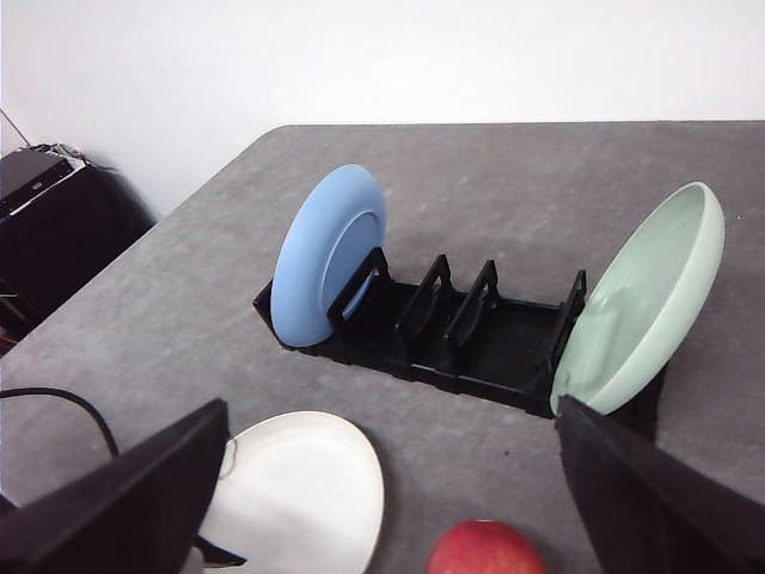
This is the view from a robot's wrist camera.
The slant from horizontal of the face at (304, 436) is 28°.
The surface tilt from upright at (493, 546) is 61°.
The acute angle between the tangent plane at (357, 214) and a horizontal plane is 76°.
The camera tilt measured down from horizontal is 40°.
